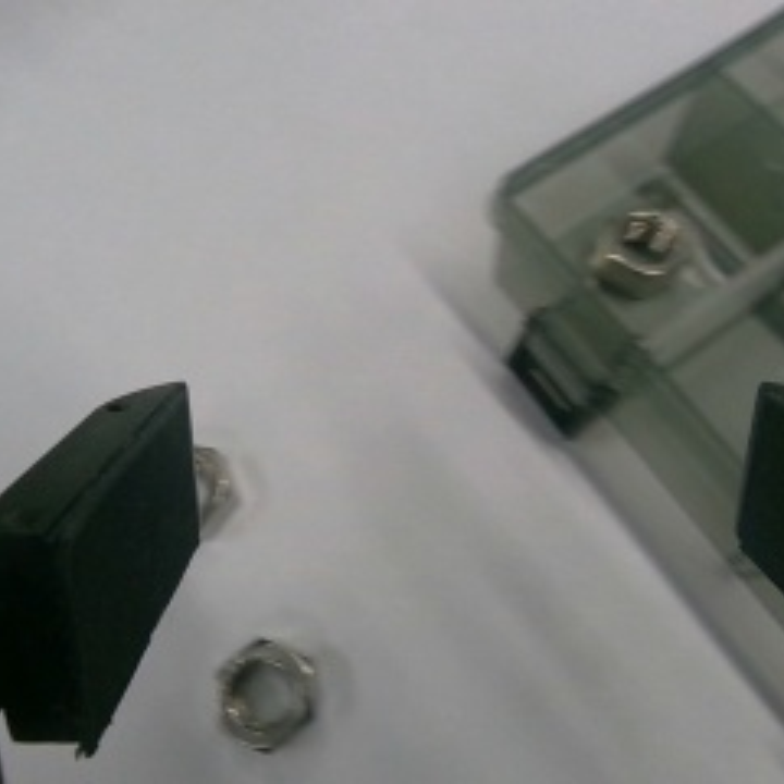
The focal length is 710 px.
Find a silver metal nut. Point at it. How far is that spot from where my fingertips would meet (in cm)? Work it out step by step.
Where the fingertips would meet: pixel (456, 432), depth ≈ 11.2 cm
Silver metal nut: pixel (269, 671), depth ≈ 16.1 cm
Ahead = object depth - fingertip depth = 16.1 - 11.2 = 4.9 cm
Right of the fingertips ≈ -3.9 cm
Down from the fingertips ≈ 5.7 cm
Total distance = √(ahead² + right² + down²) = √(4.9² + (-3.9)² + 5.7²) = 8.5 cm
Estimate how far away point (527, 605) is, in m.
0.17
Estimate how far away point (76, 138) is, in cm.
21.9
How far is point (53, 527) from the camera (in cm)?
6.5
